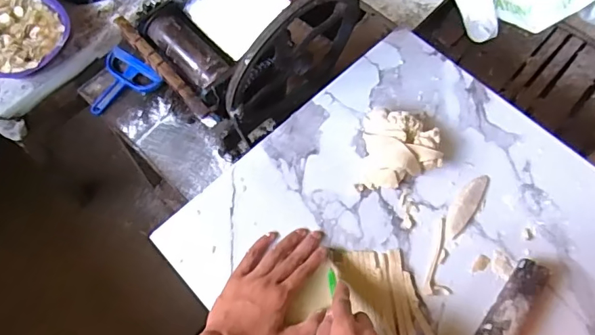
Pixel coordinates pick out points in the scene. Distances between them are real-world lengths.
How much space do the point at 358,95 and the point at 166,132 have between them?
1.332 ft

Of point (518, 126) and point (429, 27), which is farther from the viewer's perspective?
point (429, 27)

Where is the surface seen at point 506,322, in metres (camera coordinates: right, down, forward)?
(0.226, 0.167, 0.555)

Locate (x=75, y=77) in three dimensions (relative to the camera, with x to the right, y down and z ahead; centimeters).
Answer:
(-49.4, -20.0, 101.1)

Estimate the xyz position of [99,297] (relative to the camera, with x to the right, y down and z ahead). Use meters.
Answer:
(-0.713, 0.463, 1.697)

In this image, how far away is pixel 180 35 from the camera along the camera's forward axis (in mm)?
709

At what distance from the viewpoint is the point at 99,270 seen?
1676 mm

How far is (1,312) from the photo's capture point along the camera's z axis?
1.555m

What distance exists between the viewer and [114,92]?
3.031ft

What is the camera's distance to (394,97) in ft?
2.314

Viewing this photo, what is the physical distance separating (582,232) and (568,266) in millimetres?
50

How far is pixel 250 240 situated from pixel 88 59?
65.2 centimetres

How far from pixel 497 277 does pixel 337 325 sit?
241 mm

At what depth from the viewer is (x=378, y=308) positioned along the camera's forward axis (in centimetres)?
58.1

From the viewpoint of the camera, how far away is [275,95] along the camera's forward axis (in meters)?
0.746

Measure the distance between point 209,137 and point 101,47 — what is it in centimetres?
35.7

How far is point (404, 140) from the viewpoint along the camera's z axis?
2.059 ft

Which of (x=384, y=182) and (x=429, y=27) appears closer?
(x=384, y=182)

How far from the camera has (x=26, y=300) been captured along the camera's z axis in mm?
1600

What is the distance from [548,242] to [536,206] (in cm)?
4.7

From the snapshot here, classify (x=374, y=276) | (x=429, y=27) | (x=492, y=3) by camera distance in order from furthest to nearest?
(x=429, y=27) → (x=492, y=3) → (x=374, y=276)

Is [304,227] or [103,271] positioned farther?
[103,271]

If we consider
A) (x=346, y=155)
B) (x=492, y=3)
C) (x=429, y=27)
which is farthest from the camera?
(x=429, y=27)
